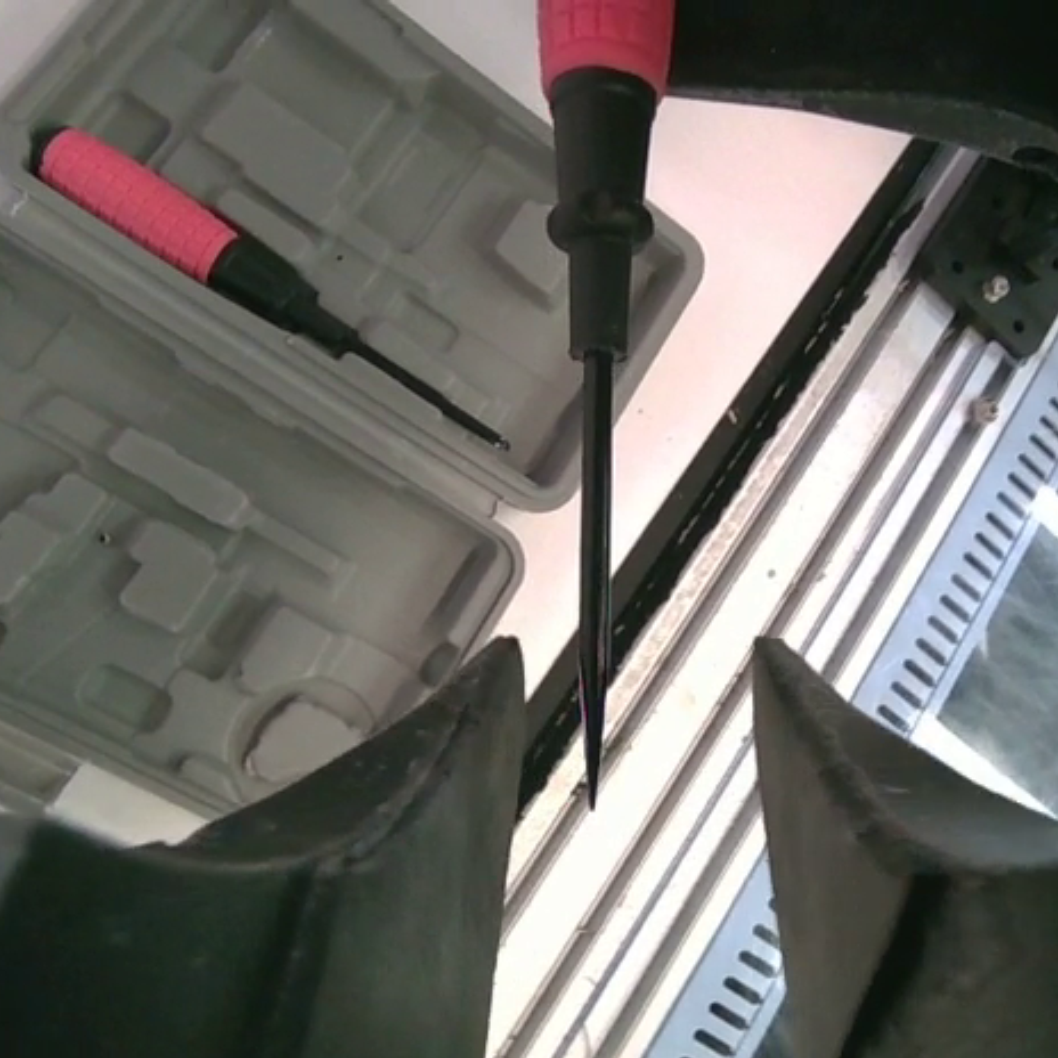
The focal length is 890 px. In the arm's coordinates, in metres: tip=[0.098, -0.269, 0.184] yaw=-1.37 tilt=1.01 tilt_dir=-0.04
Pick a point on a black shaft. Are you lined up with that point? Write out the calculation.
Black shaft: pixel (593, 632)
Going straight down, the gripper lands at: (472, 646)
Offset right in the picture ≈ -0.010 m (as if seen from straight overhead; perspective puts the point's pixel right of the landing spot)
Offset up in the picture ≈ 0.004 m
Picture right, in the arm's axes = (cos(yaw), sin(yaw)) = (cos(-1.37), sin(-1.37)) = (0.199, -0.980)
Picture up, in the arm's axes = (-sin(yaw), cos(yaw)) = (0.980, 0.199)
Move = offset right * picture right + offset up * picture up = -0.010 * (0.199, -0.980) + 0.004 * (0.980, 0.199) = (0.002, 0.011) m
Goal = tip + move = (0.098, -0.269) + (0.002, 0.011) = (0.100, -0.258) m
Length of the move = sqrt(0.002^2 + 0.011^2) = 0.011 m
Lined up (within 0.02 m)? 0.011 < 0.02, so yes
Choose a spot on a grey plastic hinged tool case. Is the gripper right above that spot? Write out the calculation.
Grey plastic hinged tool case: pixel (210, 548)
Going straight down, the gripper lands at: (472, 646)
Offset right in the picture ≈ -0.082 m
Offset up in the picture ≈ 0.031 m
Picture right, in the arm's axes = (cos(yaw), sin(yaw)) = (cos(-1.37), sin(-1.37)) = (0.199, -0.980)
Picture up, in the arm's axes = (-sin(yaw), cos(yaw)) = (0.980, 0.199)
Move = offset right * picture right + offset up * picture up = -0.082 * (0.199, -0.980) + 0.031 * (0.980, 0.199) = (0.014, 0.087) m
Goal = tip + move = (0.098, -0.269) + (0.014, 0.087) = (0.112, -0.182) m
Length of the move = sqrt(0.014^2 + 0.087^2) = 0.088 m
Lined up (within 0.02 m)? 0.088 >= 0.02, so no
